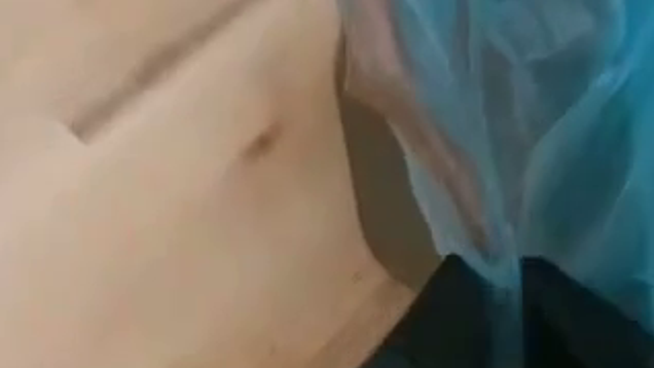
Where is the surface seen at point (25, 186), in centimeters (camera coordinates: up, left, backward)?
(-0.1, 12.0, -29.6)

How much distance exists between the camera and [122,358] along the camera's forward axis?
0.957 ft

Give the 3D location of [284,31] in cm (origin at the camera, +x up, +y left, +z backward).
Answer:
(7.3, 1.9, -32.5)

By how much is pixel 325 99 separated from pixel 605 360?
0.873 feet

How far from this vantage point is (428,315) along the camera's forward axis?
3.10 inches

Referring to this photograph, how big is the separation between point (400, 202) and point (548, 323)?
0.245 meters

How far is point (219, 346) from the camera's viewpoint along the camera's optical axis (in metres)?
0.298

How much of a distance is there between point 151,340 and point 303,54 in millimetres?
144

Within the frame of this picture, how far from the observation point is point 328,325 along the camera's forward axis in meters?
0.307

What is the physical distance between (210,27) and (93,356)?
0.150 metres

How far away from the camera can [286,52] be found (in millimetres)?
323

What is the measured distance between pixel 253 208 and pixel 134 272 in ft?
0.182

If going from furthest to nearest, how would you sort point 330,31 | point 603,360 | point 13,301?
1. point 330,31
2. point 13,301
3. point 603,360

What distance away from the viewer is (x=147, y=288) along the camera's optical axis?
297mm

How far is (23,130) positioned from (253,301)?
0.118 m

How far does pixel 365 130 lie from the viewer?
1.063 feet

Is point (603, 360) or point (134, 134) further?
point (134, 134)

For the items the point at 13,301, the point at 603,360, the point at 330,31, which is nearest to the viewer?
the point at 603,360

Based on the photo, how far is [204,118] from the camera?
312 millimetres

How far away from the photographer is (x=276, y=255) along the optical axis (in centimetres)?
30.8

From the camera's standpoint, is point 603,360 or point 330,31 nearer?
point 603,360

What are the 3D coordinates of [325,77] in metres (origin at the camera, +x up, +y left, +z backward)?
(0.052, -0.001, -0.325)
